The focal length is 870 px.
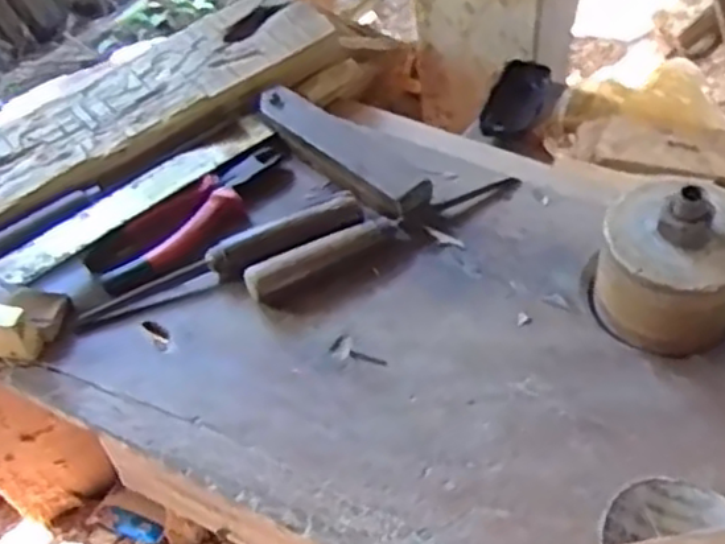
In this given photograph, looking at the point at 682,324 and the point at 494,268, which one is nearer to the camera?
the point at 682,324

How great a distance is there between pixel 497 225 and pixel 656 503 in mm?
263

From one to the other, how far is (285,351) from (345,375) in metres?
0.052

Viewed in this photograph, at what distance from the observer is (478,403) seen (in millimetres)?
600

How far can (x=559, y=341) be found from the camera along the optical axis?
2.050 feet

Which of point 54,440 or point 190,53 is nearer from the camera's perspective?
point 190,53

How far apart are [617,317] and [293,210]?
27.1 cm

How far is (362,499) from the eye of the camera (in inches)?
22.18

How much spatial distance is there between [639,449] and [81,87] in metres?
0.594

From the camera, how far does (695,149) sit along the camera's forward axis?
796mm

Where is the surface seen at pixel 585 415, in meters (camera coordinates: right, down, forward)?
(0.152, 0.097, 0.582)

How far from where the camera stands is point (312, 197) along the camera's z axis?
28.82 inches

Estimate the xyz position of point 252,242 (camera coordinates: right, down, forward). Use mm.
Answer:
(-85, -23, 677)

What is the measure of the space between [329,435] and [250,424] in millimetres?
60

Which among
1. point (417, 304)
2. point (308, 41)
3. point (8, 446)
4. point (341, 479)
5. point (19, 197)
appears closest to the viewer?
point (341, 479)

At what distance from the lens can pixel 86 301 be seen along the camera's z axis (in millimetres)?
695

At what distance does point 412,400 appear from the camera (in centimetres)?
60.7

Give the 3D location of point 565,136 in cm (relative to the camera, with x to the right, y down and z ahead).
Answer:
(20.9, -13.9, 89.1)

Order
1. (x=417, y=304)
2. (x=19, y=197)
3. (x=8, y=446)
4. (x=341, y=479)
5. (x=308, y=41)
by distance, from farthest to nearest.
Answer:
(x=8, y=446) > (x=308, y=41) > (x=19, y=197) > (x=417, y=304) > (x=341, y=479)

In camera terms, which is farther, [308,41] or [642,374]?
[308,41]

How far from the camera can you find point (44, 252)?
2.286 feet

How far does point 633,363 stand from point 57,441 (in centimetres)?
97.1

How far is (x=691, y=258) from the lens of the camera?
571 millimetres
